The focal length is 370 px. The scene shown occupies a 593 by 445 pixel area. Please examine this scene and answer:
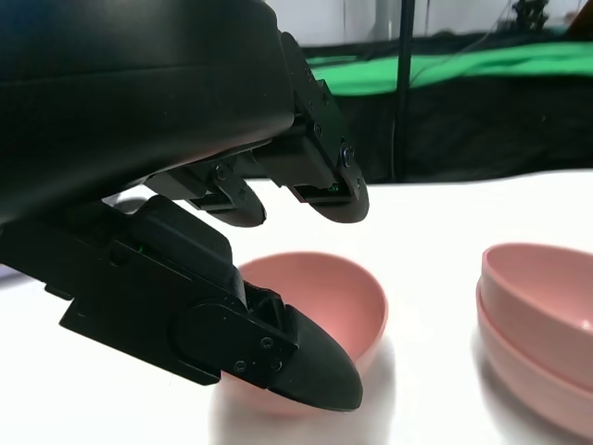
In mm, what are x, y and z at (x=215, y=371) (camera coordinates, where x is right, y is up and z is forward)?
(-22, -37, 91)

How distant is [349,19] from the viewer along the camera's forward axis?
1.832m

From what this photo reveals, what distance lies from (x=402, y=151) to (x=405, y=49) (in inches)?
7.77

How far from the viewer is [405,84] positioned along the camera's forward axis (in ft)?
2.367

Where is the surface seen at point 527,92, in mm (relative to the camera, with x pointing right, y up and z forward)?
(447, 258, 720)

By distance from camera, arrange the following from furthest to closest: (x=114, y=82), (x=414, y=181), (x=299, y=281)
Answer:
1. (x=414, y=181)
2. (x=299, y=281)
3. (x=114, y=82)

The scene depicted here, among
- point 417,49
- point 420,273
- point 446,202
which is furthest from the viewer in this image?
point 417,49

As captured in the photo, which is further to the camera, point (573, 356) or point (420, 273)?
point (420, 273)

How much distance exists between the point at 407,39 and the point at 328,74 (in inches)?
6.95

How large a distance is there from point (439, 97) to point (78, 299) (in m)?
0.799

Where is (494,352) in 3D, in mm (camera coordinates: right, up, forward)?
(102, -69, 193)

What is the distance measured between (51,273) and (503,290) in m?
0.181

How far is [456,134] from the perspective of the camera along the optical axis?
30.55 inches

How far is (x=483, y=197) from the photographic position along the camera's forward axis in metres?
0.458

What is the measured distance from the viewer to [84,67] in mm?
56

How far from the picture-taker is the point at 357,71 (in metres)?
0.787

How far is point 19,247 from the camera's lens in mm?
71

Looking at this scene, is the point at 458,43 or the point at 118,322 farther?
the point at 458,43

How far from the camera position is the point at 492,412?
207 millimetres

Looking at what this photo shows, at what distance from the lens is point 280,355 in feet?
0.302

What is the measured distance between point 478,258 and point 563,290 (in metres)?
0.115

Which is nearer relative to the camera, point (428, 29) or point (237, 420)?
point (237, 420)

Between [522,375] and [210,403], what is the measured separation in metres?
0.174
